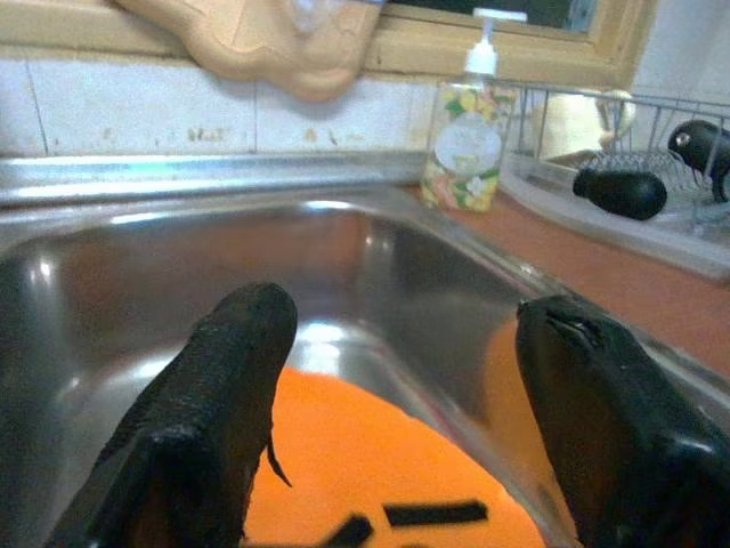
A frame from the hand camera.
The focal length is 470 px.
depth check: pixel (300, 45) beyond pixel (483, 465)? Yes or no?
Yes
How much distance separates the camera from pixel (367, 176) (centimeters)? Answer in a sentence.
I'd say 50.4 centimeters.
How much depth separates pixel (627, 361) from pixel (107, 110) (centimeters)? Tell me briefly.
Just about 34.0 centimeters.
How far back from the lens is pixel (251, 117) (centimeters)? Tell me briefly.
46.4 centimeters or so.
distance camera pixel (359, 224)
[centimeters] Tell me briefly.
43.2 centimeters.
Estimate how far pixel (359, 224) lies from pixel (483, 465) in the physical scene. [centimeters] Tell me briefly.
Estimated: 23.0 centimeters.
